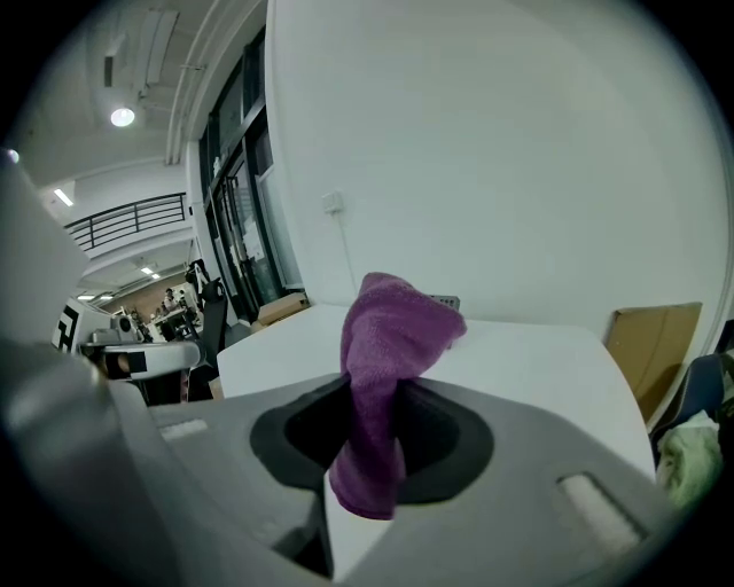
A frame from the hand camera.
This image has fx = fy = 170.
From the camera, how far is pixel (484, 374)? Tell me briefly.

28.1 centimeters from the camera.

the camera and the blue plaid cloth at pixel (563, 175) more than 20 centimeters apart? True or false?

There isn't a blue plaid cloth in this view.

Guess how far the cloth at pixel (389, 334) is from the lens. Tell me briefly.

Estimated at 8.8 centimeters.

